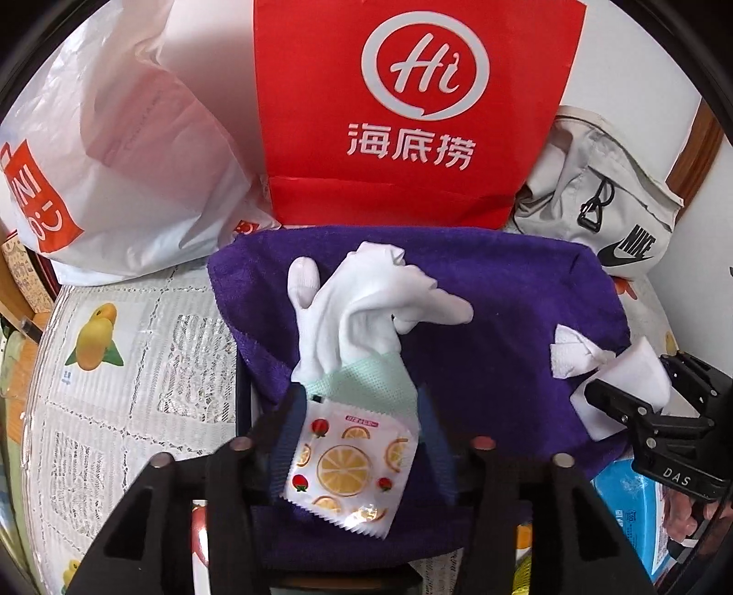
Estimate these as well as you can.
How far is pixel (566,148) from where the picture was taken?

0.183 m

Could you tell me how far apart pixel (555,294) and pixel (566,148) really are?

0.151 m

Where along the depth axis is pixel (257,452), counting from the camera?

0.073 m

